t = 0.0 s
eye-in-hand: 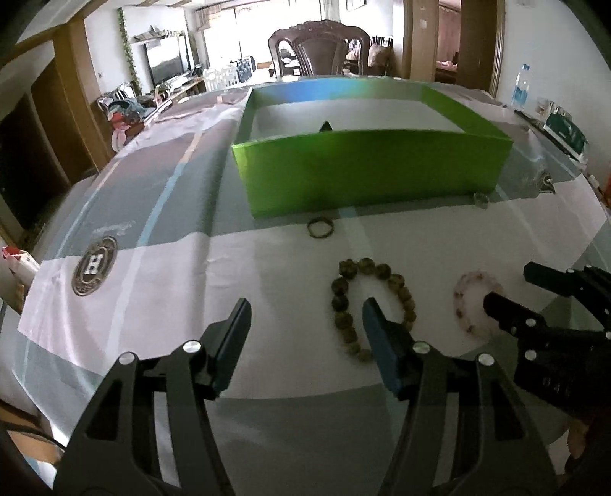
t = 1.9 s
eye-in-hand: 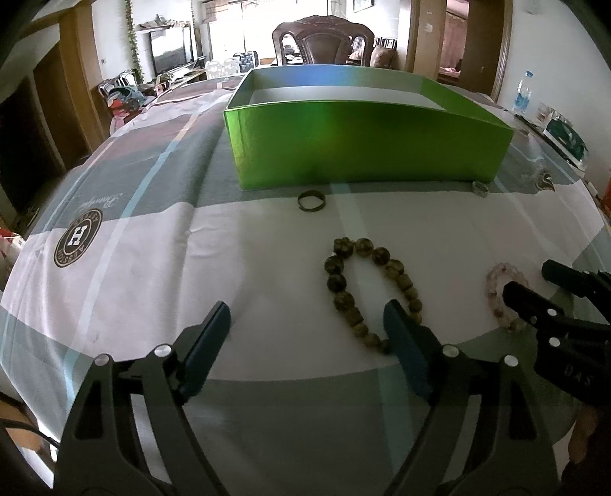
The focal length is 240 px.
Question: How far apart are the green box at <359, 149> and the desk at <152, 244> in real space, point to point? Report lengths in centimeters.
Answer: 18 centimeters.

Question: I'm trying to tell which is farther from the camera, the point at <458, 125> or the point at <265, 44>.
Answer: The point at <265, 44>.

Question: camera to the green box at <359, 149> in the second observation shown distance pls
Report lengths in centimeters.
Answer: 17 centimeters.

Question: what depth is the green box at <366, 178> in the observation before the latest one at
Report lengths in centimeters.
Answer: 19 centimeters.

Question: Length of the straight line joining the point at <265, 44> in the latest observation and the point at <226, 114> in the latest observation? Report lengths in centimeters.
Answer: 599 centimeters.

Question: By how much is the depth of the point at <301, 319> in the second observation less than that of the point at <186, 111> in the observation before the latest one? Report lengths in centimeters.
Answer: 37 centimeters.

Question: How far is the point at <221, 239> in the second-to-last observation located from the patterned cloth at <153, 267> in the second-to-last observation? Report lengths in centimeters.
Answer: 7 centimeters.

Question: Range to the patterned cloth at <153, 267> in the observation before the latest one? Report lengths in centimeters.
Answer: 18 centimeters.

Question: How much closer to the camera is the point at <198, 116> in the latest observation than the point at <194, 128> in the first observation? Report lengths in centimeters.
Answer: 6 centimeters.

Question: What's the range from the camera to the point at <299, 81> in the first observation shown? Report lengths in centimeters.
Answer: 29 centimeters.

